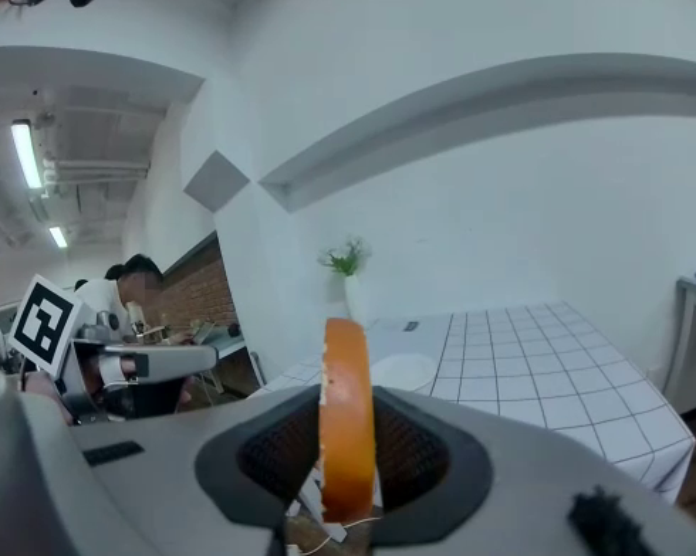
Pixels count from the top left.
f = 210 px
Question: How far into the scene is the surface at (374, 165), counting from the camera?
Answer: 73.0 centimetres.

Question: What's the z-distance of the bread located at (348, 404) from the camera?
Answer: 8.8 centimetres.

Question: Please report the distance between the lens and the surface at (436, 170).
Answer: 62.9 centimetres.

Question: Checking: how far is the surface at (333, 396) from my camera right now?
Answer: 8.9 centimetres.

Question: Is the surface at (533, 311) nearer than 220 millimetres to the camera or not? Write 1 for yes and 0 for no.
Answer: 0

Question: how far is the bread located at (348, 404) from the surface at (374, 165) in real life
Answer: 80.3 centimetres.

